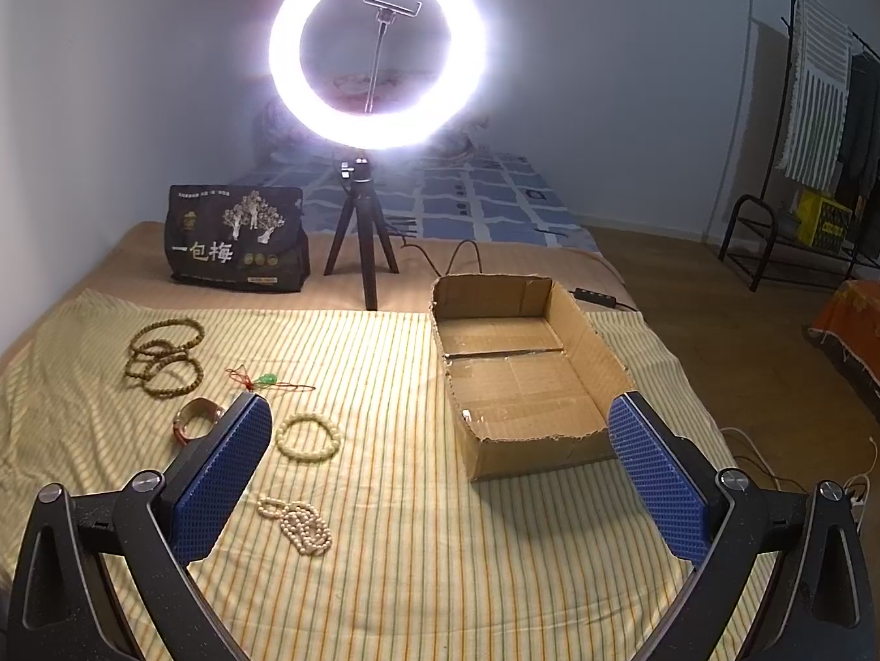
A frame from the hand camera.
Query: I'd like to know the width of the cardboard box at (533, 379).
Result: Somewhere near 18.3 cm.
Query: Okay, the black bag versus the cardboard box at (533, 379): which one's closer to the camera?
Result: The cardboard box is the nearer one.
Query: How far away from the viewer does the striped cloth at (537, 582) sit?
Result: Roughly 23.6 cm from the viewpoint.
